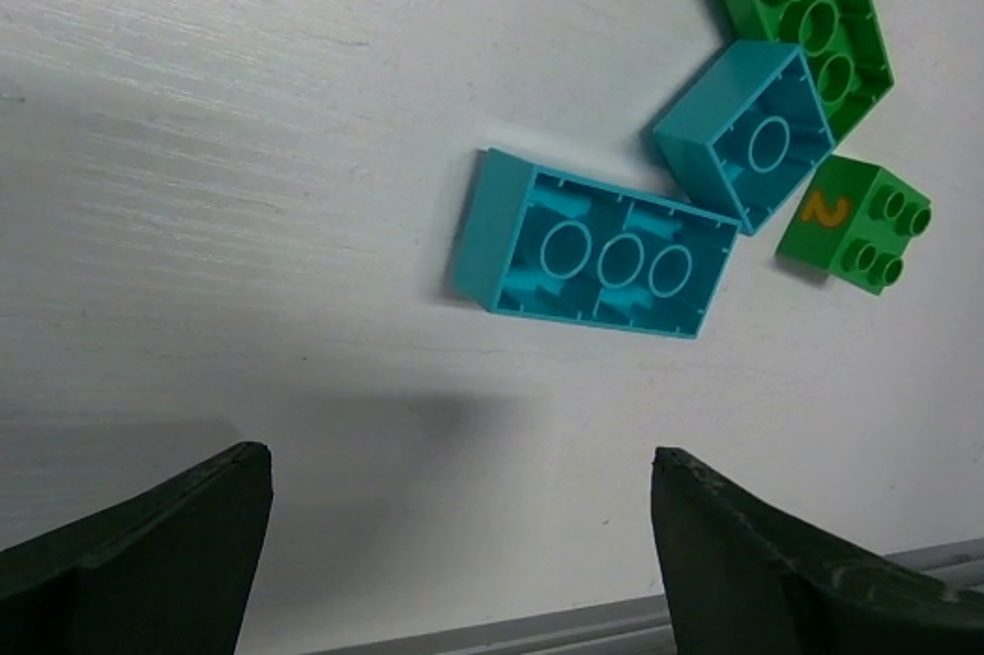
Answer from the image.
Along the image's vertical axis, the long cyan brick at (595,266) is displaced from the green brick at (810,8) in this direction: down.
To reach the long cyan brick at (595,266), the green brick at (810,8) would have to move horizontally in the image, toward the left.
The long cyan brick at (595,266), when compared with the small cyan brick at (745,133) in the photo, sits on the left.
Vertical direction in the photo, the green brick at (810,8) to the small cyan brick at (745,133): down.
